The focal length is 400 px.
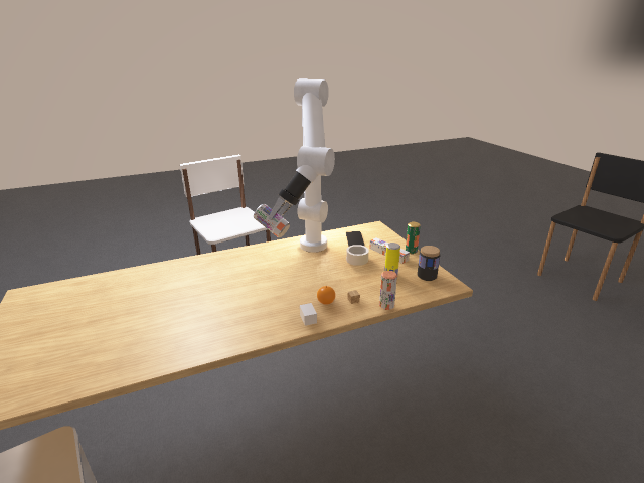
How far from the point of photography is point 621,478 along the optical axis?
1.572m

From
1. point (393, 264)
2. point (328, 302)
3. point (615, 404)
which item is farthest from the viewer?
point (615, 404)

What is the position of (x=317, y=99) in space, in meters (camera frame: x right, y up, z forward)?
(-0.017, 0.530, 1.478)

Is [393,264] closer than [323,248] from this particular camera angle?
Yes

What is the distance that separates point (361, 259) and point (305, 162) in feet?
1.643

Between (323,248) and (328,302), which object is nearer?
(328,302)

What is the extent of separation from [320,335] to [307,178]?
53.2 cm

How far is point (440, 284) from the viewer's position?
1.530 metres

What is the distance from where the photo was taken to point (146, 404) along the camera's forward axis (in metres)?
1.916

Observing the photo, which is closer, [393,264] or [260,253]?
[393,264]

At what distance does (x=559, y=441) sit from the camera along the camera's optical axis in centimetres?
171.9

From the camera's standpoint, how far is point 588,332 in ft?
7.715

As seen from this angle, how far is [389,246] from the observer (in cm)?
152.8

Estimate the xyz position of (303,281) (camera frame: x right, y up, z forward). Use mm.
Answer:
(-73, -156, 1558)

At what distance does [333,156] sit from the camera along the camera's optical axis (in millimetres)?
1405

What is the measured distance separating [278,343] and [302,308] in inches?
5.96

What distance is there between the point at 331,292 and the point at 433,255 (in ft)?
1.376

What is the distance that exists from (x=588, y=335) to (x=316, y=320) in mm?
1897

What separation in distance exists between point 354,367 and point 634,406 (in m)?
1.332

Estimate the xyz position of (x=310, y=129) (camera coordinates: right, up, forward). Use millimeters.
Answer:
(-41, 400, 1415)

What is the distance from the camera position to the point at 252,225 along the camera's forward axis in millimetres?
2646

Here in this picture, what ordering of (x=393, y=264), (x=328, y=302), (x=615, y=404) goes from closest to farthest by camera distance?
1. (x=328, y=302)
2. (x=393, y=264)
3. (x=615, y=404)

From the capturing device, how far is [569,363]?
6.981ft
